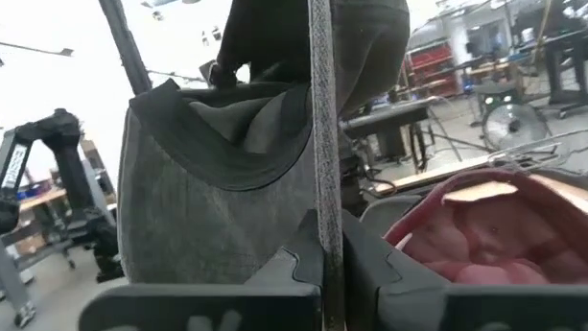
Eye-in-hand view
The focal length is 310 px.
* **the surface at x=416, y=235 depth from viewpoint:** 34 cm.
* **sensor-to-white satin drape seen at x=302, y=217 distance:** Not found.
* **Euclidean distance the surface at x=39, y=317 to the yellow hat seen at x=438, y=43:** Can't see any yellow hat.
* **maroon hat (x, y):** x=480, y=232
* **the surface at x=505, y=224 z distance from camera:** 32 cm.
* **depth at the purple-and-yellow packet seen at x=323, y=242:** Not visible.
